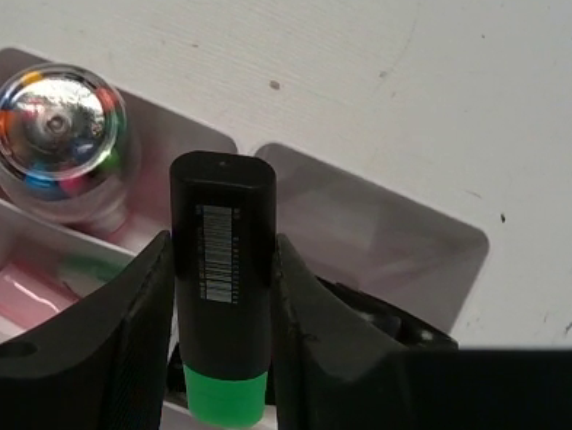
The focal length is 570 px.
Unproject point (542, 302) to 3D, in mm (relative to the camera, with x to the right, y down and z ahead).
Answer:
(157, 53, 363)

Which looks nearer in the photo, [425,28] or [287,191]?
[287,191]

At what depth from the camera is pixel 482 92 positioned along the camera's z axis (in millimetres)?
389

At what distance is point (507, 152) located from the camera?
38.3cm

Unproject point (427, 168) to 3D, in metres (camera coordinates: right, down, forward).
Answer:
(0.089, -0.030, 0.366)

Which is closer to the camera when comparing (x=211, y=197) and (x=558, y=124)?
(x=211, y=197)

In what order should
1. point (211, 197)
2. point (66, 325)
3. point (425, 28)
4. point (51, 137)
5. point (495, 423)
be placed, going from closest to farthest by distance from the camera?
point (495, 423) → point (66, 325) → point (211, 197) → point (51, 137) → point (425, 28)

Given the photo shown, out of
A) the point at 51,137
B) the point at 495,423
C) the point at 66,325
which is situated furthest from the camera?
the point at 51,137

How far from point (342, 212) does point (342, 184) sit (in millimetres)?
25

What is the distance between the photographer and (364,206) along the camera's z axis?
0.225 meters

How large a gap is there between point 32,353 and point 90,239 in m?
0.133

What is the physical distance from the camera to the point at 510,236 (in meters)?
0.369

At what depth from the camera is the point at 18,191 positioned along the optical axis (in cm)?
17.6

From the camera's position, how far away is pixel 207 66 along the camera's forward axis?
13.72 inches

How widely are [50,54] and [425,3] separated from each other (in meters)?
0.253

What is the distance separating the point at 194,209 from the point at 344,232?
0.132 metres

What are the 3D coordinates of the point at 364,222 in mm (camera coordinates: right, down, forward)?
(32, 3, 240)

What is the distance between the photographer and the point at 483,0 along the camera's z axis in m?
0.408

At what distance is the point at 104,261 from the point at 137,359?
0.173 meters

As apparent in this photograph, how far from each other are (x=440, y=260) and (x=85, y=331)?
18.0cm

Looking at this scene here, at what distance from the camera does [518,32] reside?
40.8 centimetres

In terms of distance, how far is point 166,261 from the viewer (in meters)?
0.125

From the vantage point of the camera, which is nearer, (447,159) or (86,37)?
(86,37)
